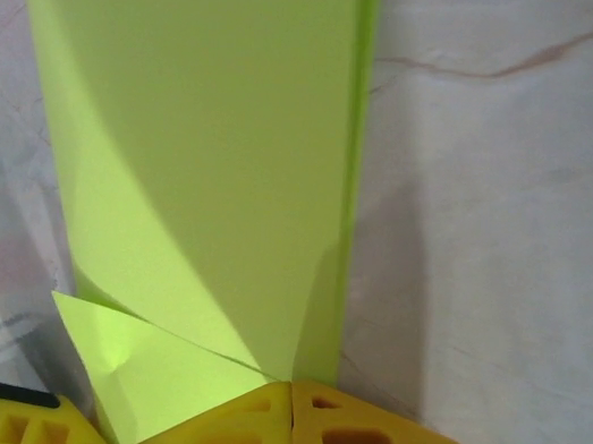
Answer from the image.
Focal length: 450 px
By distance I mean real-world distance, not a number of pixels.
Question: Please give distance of the point at (x=282, y=391) from the point at (x=102, y=60).
Answer: 85 millimeters

Question: I want to know how far the point at (x=76, y=316) is from the camera.
Answer: 147 millimeters

Question: Now determine: the point at (x=320, y=114) or the point at (x=40, y=88), which is farther from the camera?
Answer: the point at (x=40, y=88)

Question: How far from the camera would you say the point at (x=422, y=107) is?
Answer: 65 millimeters

Question: Who's farther from the camera here, the point at (x=282, y=391) or the point at (x=102, y=60)?
Answer: the point at (x=102, y=60)

